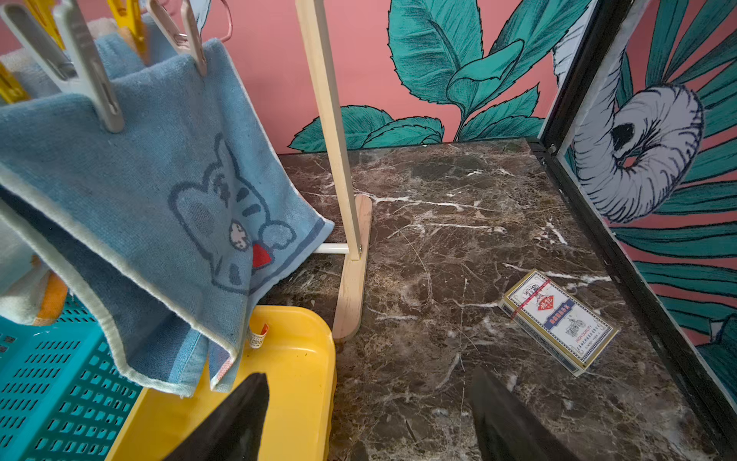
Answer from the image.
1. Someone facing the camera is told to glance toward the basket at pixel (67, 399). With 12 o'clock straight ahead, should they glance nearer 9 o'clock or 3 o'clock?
3 o'clock
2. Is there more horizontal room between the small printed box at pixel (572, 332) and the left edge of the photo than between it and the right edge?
yes
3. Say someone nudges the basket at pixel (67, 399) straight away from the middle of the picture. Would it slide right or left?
left
